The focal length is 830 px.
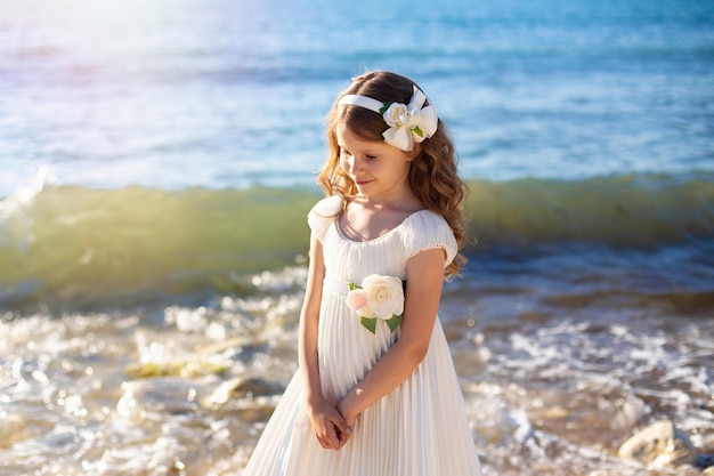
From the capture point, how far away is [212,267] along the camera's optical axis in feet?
25.0

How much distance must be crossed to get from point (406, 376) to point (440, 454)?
0.30 m

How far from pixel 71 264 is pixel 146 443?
12.3 feet

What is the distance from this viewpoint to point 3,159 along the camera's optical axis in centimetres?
1111

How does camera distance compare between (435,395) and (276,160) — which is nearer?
(435,395)

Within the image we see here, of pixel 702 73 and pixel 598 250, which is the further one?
pixel 702 73

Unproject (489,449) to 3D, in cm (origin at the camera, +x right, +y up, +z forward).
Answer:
(66, -104, 411)

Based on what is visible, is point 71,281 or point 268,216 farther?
point 268,216

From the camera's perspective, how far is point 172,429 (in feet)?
14.2

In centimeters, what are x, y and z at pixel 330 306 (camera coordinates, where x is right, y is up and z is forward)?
(-8, -21, 254)

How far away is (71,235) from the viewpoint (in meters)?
8.04

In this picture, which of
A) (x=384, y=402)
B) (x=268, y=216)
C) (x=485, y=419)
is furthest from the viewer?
(x=268, y=216)

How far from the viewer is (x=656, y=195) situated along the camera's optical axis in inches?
376

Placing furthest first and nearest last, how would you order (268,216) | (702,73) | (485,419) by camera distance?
(702,73) > (268,216) > (485,419)

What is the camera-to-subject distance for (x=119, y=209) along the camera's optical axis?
29.2 feet

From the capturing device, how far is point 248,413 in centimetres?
450

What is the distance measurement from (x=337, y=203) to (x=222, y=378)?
266cm

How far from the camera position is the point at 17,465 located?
3936mm

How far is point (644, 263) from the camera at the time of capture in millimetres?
7484

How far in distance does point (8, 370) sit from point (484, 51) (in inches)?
720

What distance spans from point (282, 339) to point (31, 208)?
13.7ft

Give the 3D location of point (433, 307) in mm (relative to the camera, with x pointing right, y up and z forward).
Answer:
(221, -199, 2383)

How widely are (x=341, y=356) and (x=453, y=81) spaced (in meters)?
15.6
